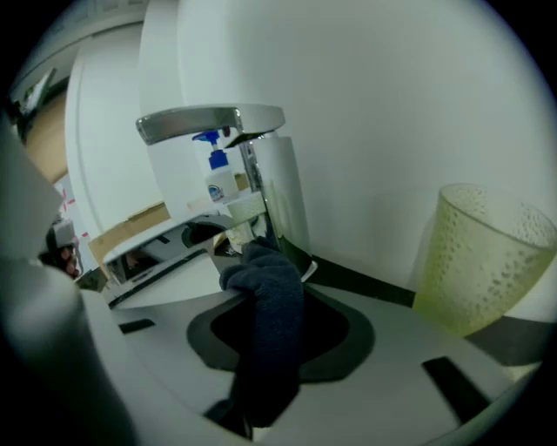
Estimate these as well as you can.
[INFO] depth of the surface at (337,179) (cm): 13.2
[INFO] estimated depth of the surface at (324,227) (cm): 17.3
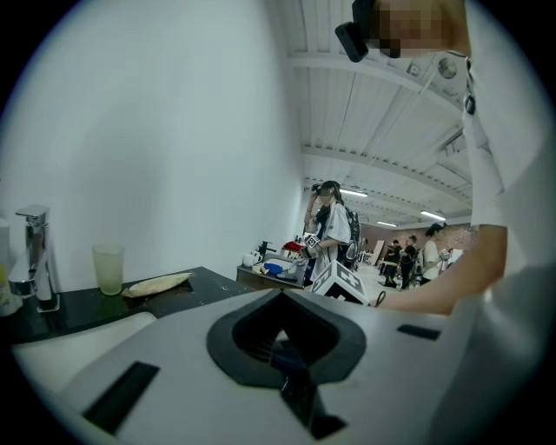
[INFO] depth of the surface at (232,213) (cm): 71.8
[INFO] estimated depth of the surface at (279,132) (cm): 121.0
